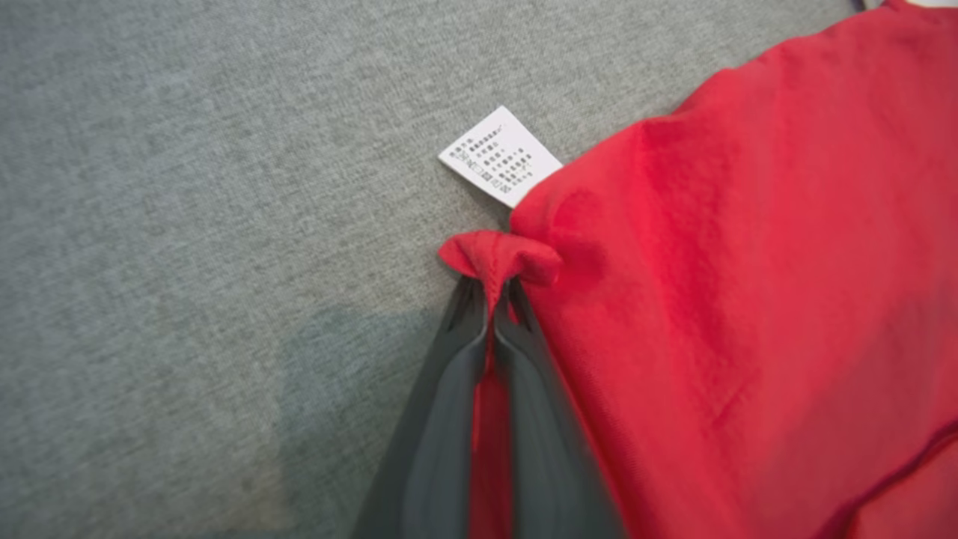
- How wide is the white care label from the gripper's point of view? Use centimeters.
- 2.4 centimetres
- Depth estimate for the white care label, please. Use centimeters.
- 10.3 centimetres
